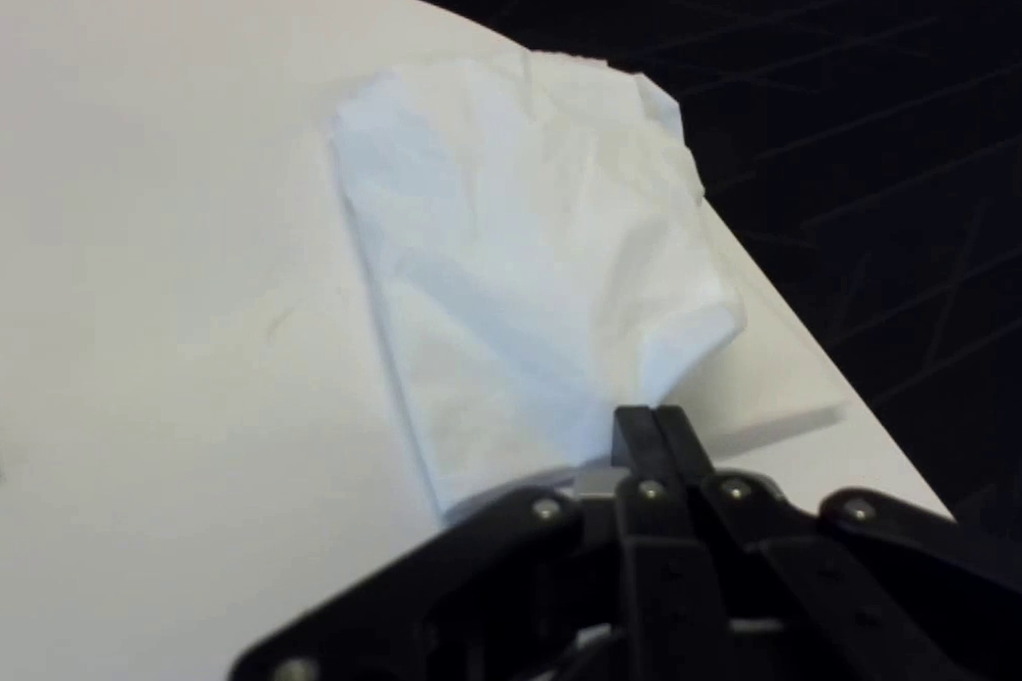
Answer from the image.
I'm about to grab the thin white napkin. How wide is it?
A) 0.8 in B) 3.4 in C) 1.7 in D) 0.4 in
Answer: B)
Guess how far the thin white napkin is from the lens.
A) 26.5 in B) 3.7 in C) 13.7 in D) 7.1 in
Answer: D)
